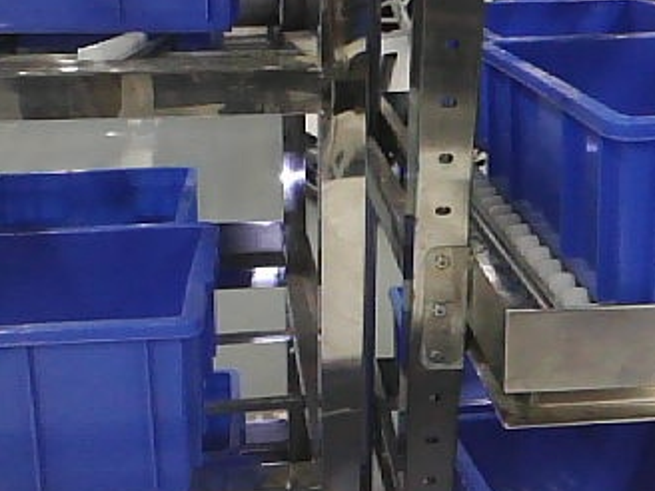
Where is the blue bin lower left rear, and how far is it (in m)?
(66, 198), 1.567 m
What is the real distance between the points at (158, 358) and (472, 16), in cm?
39.1
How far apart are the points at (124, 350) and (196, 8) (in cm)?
46.3
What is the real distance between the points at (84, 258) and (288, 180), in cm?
58.1
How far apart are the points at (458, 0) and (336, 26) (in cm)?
10.0
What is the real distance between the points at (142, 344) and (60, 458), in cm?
13.7
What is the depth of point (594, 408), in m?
0.811
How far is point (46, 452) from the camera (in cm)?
87.1
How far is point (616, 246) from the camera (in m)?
0.769
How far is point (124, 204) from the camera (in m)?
1.581
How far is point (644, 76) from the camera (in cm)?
117.3
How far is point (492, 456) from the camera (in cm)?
139.2
